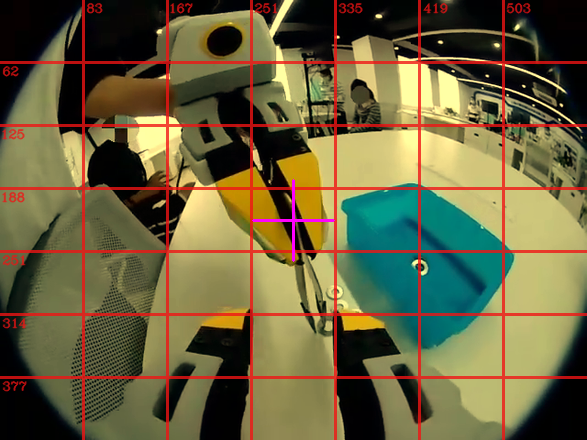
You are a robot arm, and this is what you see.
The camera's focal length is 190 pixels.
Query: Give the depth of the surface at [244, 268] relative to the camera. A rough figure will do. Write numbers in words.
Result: Eight inches.
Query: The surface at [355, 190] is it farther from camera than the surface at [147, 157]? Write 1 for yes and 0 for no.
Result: 0
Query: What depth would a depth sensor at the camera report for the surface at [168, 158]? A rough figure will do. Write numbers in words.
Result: One hundred twenty-seven inches.
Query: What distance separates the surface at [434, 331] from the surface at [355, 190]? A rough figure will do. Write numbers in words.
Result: Eleven inches.
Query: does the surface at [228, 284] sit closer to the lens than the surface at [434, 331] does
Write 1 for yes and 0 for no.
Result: 0
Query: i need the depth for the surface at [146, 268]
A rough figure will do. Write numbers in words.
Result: Nine inches.
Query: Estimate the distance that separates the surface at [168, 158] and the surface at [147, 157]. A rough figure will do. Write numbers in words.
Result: Nineteen inches.
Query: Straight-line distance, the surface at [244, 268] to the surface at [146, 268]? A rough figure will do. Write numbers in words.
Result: Seven inches.
